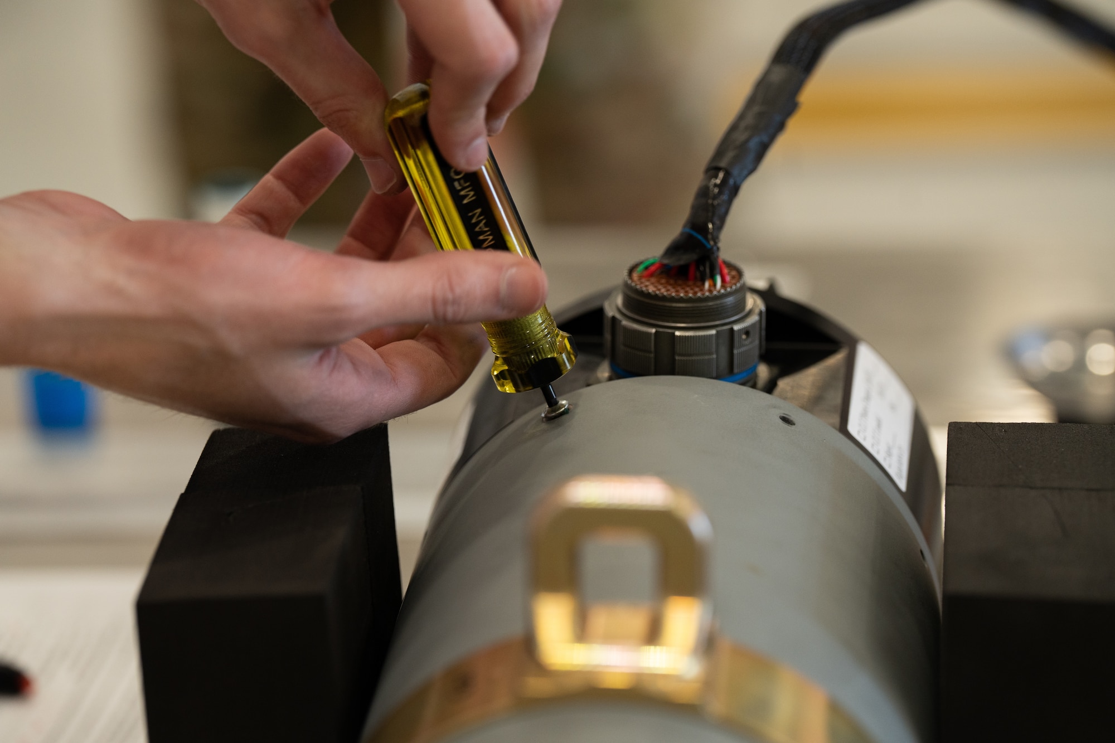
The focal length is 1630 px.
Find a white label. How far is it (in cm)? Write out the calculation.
Location: (881, 413)
Opposite edges: (861, 340), (903, 491)
Span in the image = √((903 - 861)² + (491 - 340)²) = 157 px
Real span ≈ 4.7 cm
Depth = focal length × real span / span in the image = 1630 × 4.7 / 157 = 48.8 cm
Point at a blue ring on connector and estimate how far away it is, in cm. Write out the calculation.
Location: (728, 378)
Opposite edges: (612, 372), (754, 373)
Span in the image = √((754 - 612)² + (373 - 372)²) = 142 px
Real span ≈ 4.2 cm
Depth = focal length × real span / span in the image = 1630 × 4.2 / 142 = 48.2 cm
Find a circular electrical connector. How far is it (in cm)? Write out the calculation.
Location: (683, 327)
Opposite edges: (604, 324), (762, 330)
Span in the image = √((762 - 604)² + (330 - 324)²) = 158 px
Real span ≈ 4.6 cm
Depth = focal length × real span / span in the image = 1630 × 4.6 / 158 = 47.5 cm
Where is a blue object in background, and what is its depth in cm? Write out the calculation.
Location: (59, 404)
Opposite edges: (27, 382), (93, 426)
Span in the image = √((93 - 27)² + (426 - 382)²) = 79 px
Real span ≈ 4.6 cm
Depth = focal length × real span / span in the image = 1630 × 4.6 / 79 = 94.9 cm
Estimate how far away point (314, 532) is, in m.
0.399
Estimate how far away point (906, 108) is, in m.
1.222
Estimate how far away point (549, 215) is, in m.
1.246
